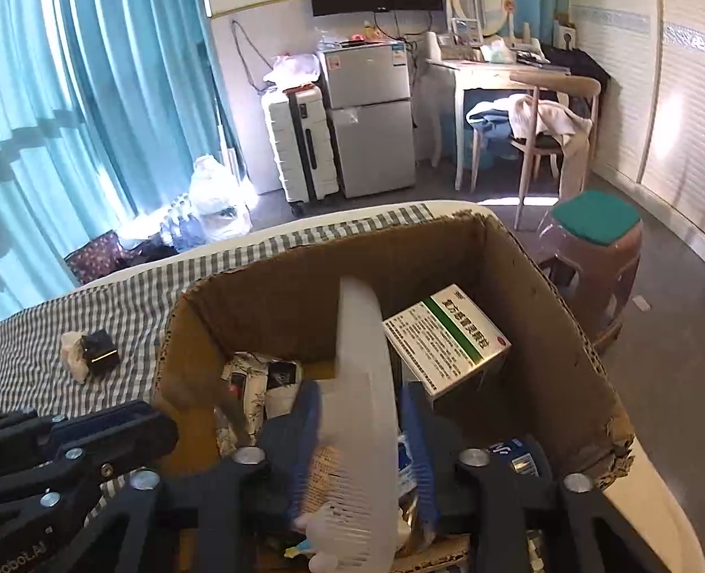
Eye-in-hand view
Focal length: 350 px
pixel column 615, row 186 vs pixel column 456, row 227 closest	pixel column 456, row 227
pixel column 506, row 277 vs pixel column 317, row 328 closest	pixel column 506, row 277
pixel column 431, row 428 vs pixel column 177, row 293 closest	pixel column 431, row 428
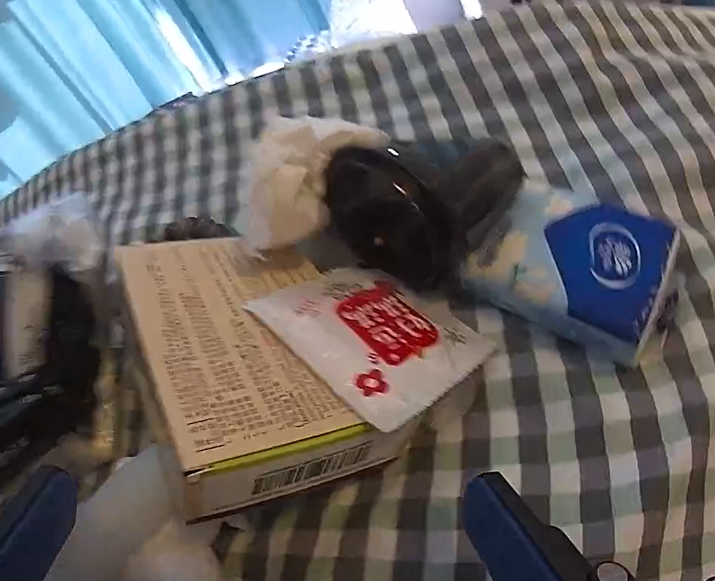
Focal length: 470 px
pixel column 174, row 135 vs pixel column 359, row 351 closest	pixel column 359, row 351
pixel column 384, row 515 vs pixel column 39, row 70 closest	pixel column 384, row 515
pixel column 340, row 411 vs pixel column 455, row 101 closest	pixel column 340, row 411
